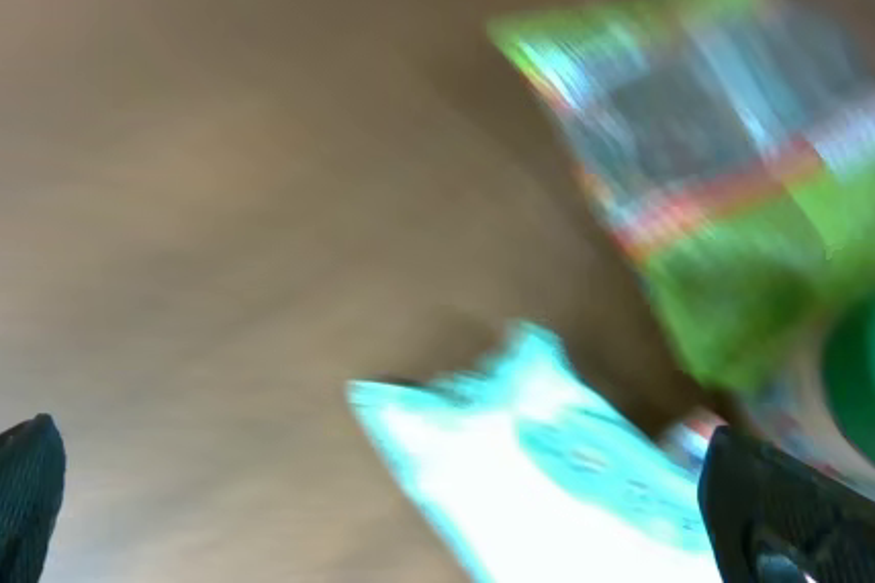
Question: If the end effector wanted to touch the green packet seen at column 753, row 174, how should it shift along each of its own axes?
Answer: 0.158 m to the right, 0.032 m down and 0.193 m forward

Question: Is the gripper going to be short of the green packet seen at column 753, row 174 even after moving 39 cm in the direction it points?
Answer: nope

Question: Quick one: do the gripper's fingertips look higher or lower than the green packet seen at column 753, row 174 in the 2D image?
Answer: lower

